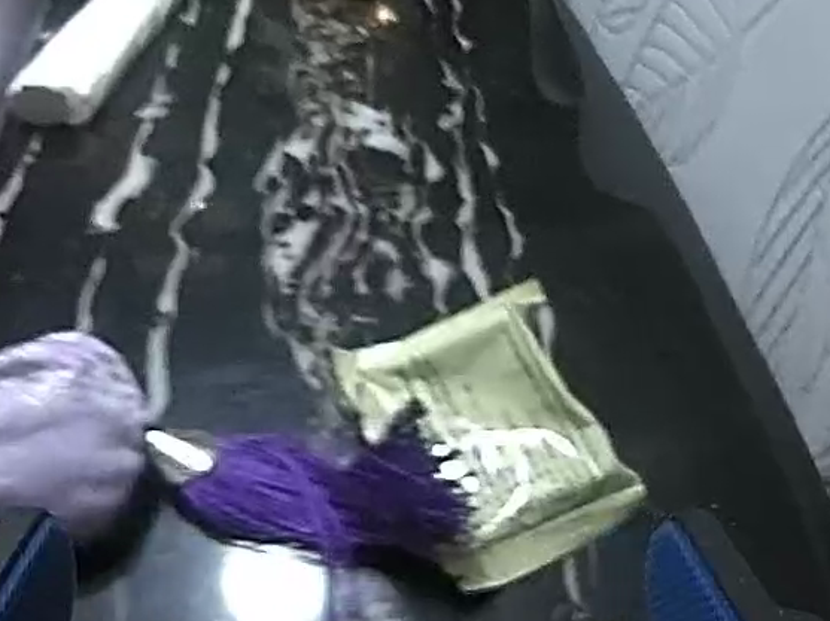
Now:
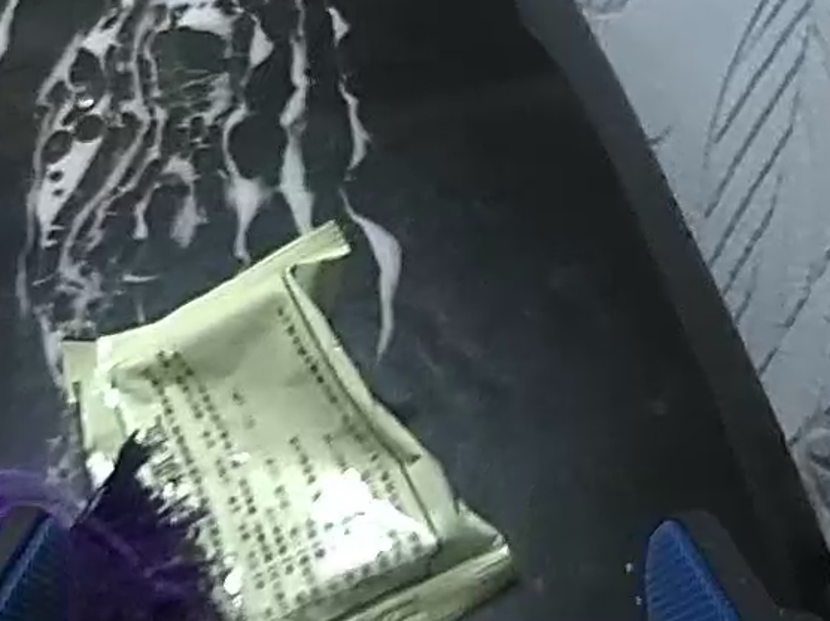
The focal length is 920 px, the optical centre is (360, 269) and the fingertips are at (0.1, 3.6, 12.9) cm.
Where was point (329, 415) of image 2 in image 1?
[533, 399]
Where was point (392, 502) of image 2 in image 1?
[576, 450]
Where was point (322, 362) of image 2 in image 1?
[534, 364]
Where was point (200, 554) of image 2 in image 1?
[457, 474]
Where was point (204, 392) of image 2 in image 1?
[443, 384]
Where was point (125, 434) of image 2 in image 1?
[389, 407]
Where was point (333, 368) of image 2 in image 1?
[541, 368]
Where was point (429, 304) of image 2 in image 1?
[576, 349]
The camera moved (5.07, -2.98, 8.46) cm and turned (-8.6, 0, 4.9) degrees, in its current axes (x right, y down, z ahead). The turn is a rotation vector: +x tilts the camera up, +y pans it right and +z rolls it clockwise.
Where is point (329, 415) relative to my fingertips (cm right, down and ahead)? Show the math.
In image 1: (533, 399)
Lens distortion: small
Without the rotation = (533, 399) rotated by (8.6, 0, -4.9) degrees = (536, 245)
Parallax in x = 536 − 329 = 207 px
Pixels from centre = 536 − 360 = 176 px
Depth = (focal length × move right − pixels from centre × move ahead) ÷ parallax = (920 × 5.07 − 176 × 8.46) ÷ 207 = (4664.4 − 1488.96) ÷ 207 = 3175.44 ÷ 207 = 15.3 cm
Right of the camera = (x − centre x) × depth ÷ focal length = (329 − 360) × 15.3 ÷ 920 = -0.5 cm
Down from the camera = (y − centre y) × depth ÷ focal length = (415 − 269) × 15.3 ÷ 920 = 2.4 cm
Offset = (right, down, depth) − fingertips = (-0.5, 2.4, 15.3) − (0.1, 3.6, 12.9) = (-0.6, -1.2, 2.4) cm
Between the fingers? no
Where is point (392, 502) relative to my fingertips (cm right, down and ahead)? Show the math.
In image 1: (576, 450)
Lens distortion: small
Without the rotation = (576, 450) rotated by (8.6, 0, -4.9) degrees = (581, 291)
Parallax in y = 291 − 502 = -211 px
Pixels from centre = 291 − 269 = 22 px
Depth = (focal length × move down − pixels from centre × move ahead) ÷ parallax = (920 × (-2.98) − 22 × 8.46) ÷ (-211) = (-2741.6 − 186.12) ÷ (-211) = -2927.72 ÷ (-211) = 13.9 cm
Right of the camera = (x − centre x) × depth ÷ focal length = (392 − 360) × 13.9 ÷ 920 = 0.5 cm
Down from the camera = (y − centre y) × depth ÷ focal length = (502 − 269) × 13.9 ÷ 920 = 3.5 cm
Offset = (right, down, depth) − fingertips = (0.5, 3.5, 13.9) − (0.1, 3.6, 12.9) = (0.4, -0.1, 1.0) cm
Between the fingers? maybe
